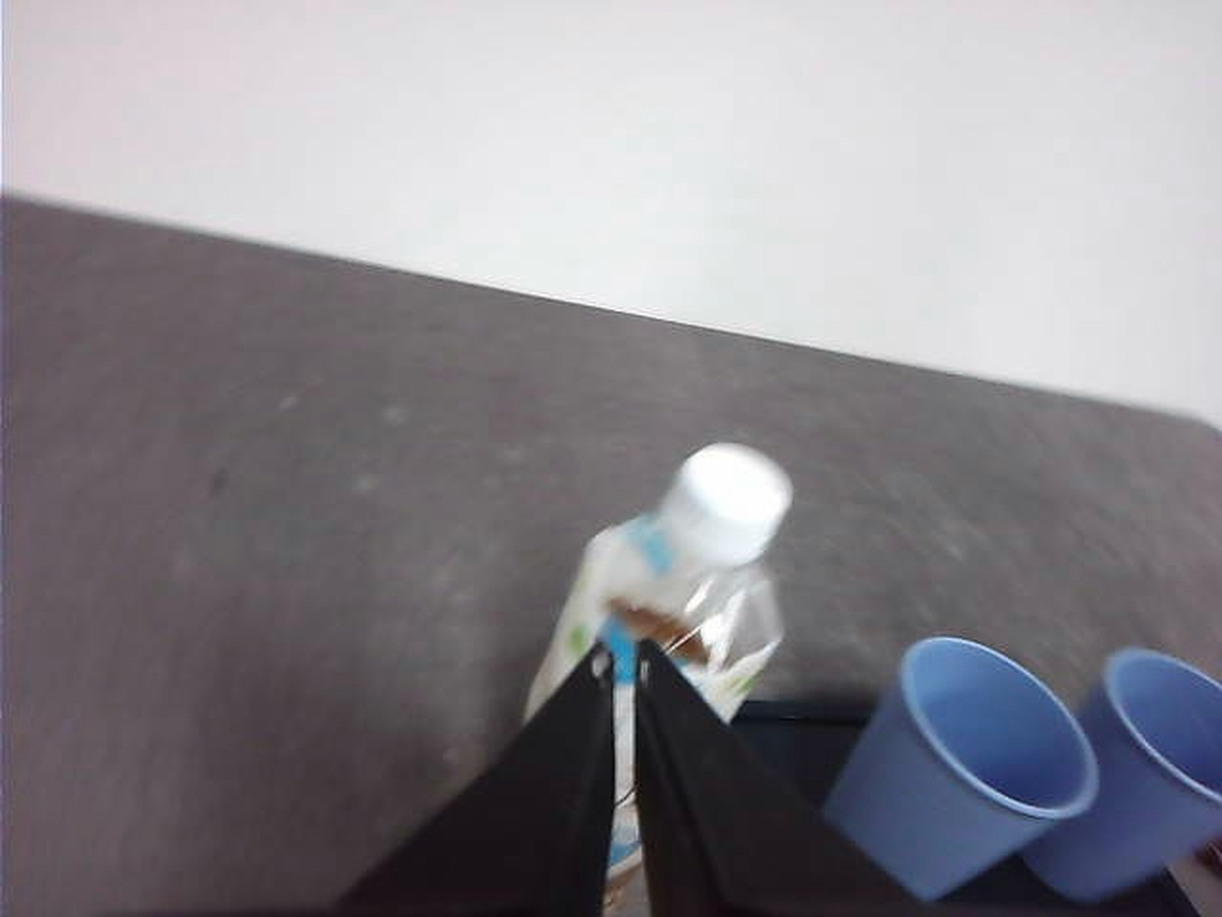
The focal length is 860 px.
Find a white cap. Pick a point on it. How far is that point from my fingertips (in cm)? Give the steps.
Where the fingertips would meet: pixel (632, 668), depth ≈ 12.3 cm
White cap: pixel (722, 507), depth ≈ 22.9 cm
Forward = object depth − fingertip depth = 22.9 − 12.3 = 10.6 cm
Right of the fingertips ≈ 2.5 cm
Down from the fingertips ≈ -1.7 cm
Straight-line distance = √(forward² + right² + down²) = √(10.6² + 2.5² + (-1.7)²) = 11.0 cm
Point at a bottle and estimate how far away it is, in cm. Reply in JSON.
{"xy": [676, 577], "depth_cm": 24.2}
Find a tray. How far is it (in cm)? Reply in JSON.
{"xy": [804, 740], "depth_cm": 45.8}
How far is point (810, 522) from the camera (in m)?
0.619
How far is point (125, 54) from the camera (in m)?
0.577
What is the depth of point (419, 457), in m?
0.543
